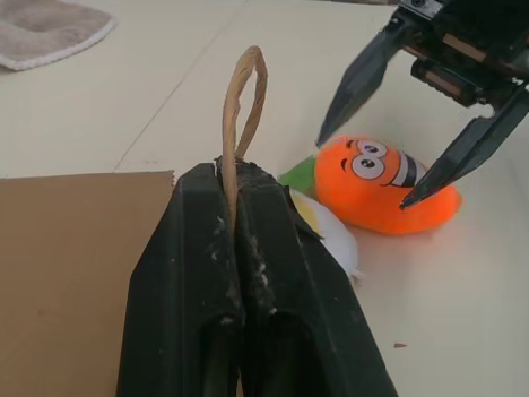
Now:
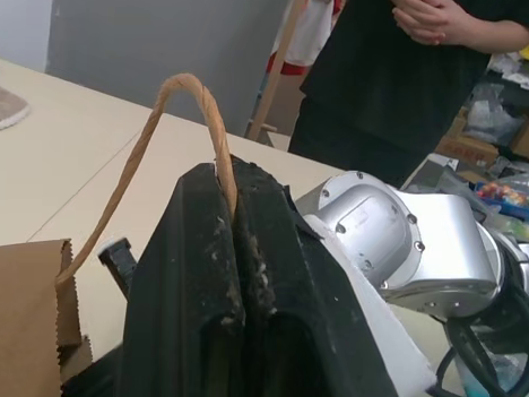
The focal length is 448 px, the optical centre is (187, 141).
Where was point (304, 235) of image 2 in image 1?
on the gripper
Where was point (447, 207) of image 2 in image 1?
out of view
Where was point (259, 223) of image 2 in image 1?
on the gripper
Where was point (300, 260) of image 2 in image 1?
on the gripper
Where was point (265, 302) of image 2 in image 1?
on the gripper
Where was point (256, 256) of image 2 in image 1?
on the gripper
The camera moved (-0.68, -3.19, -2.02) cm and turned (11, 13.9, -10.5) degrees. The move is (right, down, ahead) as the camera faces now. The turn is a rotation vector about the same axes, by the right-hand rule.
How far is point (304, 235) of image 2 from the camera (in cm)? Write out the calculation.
Same point in image 1: it moves with the camera, so can't triangulate
Depth ~ 7.1 cm
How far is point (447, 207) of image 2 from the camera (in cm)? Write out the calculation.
Same point in image 1: out of view, so can't triangulate
Depth ~ 24.0 cm
